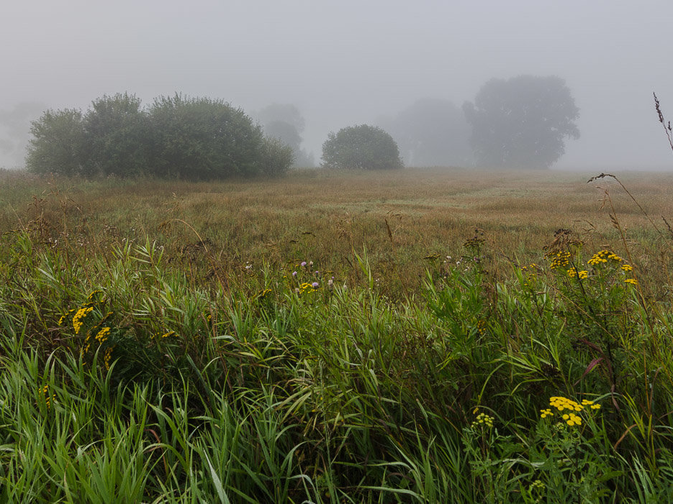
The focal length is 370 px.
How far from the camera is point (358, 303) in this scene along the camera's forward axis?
98.9 inches

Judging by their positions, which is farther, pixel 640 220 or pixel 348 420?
pixel 640 220

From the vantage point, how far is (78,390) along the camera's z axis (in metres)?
2.16

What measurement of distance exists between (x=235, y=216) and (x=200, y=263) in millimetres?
5613

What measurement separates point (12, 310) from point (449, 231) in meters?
7.54

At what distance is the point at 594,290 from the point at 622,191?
20.1m

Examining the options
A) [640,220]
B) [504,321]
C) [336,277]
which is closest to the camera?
[504,321]

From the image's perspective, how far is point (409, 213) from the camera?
39.0 feet

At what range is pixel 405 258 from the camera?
6215 mm

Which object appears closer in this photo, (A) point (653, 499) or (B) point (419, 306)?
(A) point (653, 499)

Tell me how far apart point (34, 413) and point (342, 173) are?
3409 centimetres

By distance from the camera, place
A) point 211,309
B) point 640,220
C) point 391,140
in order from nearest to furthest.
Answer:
point 211,309 → point 640,220 → point 391,140

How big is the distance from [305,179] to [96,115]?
14297 millimetres

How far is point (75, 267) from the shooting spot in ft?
12.0

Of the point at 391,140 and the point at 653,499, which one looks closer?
the point at 653,499

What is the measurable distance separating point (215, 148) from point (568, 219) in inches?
852

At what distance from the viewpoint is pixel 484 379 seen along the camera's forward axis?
199cm

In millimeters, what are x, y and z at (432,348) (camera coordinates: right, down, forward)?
(553, 553, 2123)

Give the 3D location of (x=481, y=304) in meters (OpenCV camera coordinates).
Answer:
(0.73, 0.26, 1.85)

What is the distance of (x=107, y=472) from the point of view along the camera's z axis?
1388 mm

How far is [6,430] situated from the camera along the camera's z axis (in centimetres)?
188

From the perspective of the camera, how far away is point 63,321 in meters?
2.60

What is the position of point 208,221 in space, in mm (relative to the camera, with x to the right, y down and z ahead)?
(-3282, -792, 9539)
